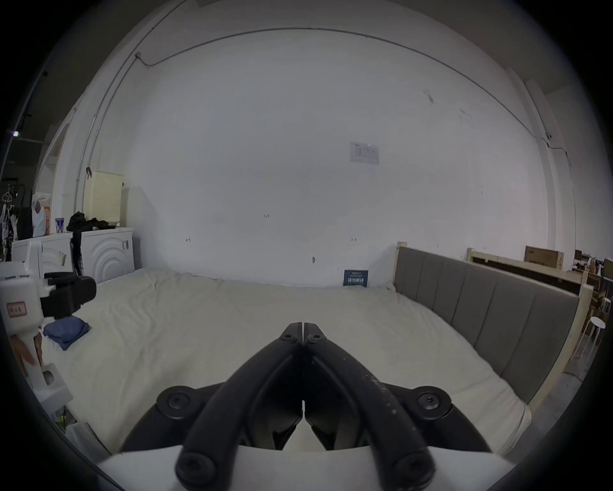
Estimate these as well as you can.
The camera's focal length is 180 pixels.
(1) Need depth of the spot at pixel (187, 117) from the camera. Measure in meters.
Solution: 1.102
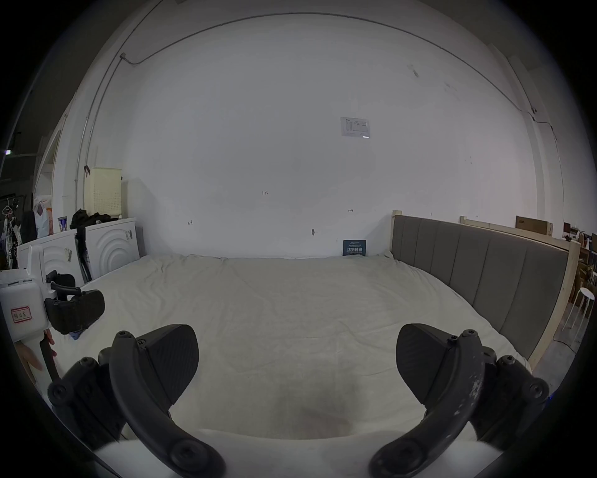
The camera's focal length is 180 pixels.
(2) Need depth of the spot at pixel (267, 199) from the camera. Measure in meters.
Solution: 1.214
